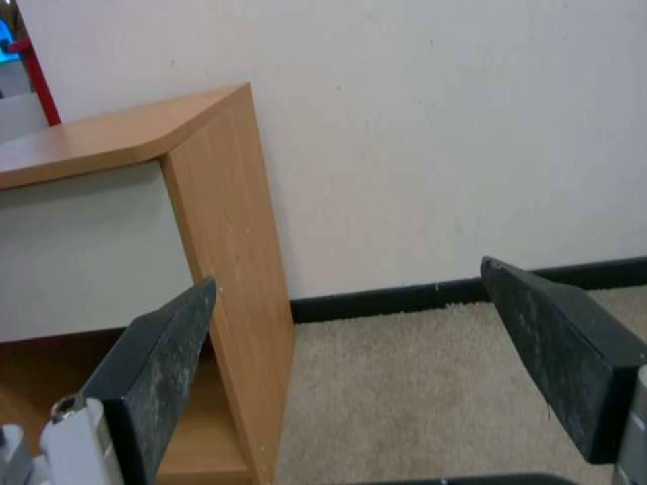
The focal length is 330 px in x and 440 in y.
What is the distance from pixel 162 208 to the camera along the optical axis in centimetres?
35.1

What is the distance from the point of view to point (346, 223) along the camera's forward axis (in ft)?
2.402

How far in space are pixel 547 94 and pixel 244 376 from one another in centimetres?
65.6

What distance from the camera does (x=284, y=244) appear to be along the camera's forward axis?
75.6 cm

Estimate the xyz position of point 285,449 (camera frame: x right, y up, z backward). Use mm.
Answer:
(-70, -276, -592)

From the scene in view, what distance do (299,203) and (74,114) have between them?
19.09 inches

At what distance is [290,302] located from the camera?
80.9cm

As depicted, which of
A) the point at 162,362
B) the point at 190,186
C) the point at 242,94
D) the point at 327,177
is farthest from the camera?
the point at 327,177

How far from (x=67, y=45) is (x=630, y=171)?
3.690ft

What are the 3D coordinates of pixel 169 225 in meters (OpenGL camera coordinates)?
(-0.168, 0.015, -0.359)

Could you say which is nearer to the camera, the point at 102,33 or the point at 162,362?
the point at 162,362

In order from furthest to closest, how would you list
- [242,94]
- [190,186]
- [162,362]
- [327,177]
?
[327,177] > [242,94] > [190,186] > [162,362]

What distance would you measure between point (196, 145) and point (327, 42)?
0.332m

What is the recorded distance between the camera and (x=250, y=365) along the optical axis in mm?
495

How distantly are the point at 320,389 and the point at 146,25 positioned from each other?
62.6 centimetres

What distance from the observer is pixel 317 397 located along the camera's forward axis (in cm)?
66.8

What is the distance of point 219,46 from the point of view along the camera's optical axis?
620mm

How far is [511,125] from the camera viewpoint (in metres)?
0.641

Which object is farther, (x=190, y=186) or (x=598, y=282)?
(x=598, y=282)

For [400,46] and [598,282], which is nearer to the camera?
[400,46]

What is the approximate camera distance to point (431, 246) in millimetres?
743

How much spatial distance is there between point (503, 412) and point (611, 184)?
1.391 feet

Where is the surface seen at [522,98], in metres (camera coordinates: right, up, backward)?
(0.376, 0.208, -0.623)
